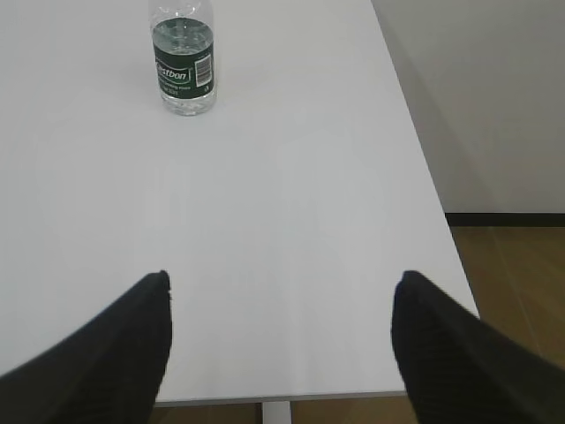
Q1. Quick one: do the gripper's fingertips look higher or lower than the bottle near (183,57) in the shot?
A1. Lower.

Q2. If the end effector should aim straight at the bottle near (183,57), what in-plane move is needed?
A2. 3.2in to the left and 0.9in up.

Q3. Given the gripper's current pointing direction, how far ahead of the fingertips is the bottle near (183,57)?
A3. 12.3in.

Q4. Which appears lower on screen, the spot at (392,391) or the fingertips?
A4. The spot at (392,391).

